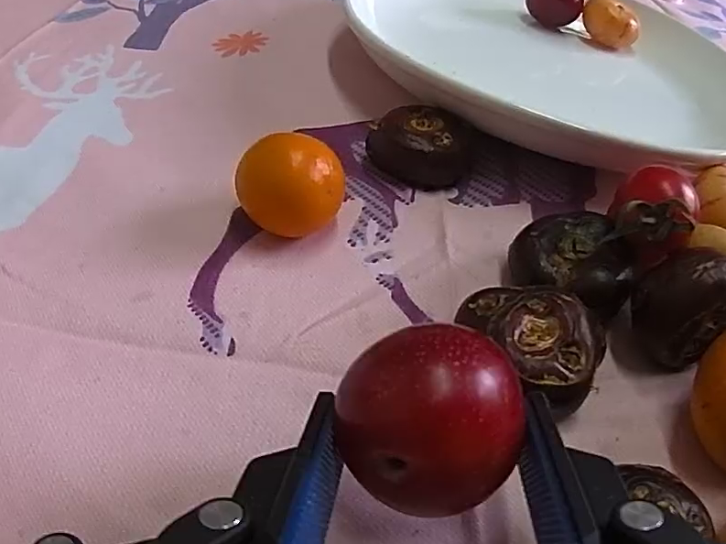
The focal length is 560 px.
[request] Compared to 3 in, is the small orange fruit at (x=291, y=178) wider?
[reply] no
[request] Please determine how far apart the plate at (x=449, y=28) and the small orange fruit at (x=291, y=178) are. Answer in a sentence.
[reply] The estimated distance from the small orange fruit at (x=291, y=178) to the plate at (x=449, y=28) is 201 mm.
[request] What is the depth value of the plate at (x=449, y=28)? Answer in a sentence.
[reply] From where the picture was taken, the plate at (x=449, y=28) is about 326 mm away.
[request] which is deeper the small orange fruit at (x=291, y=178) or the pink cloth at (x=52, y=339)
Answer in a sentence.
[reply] Of the small orange fruit at (x=291, y=178) and the pink cloth at (x=52, y=339), the one farther from the camera is the small orange fruit.
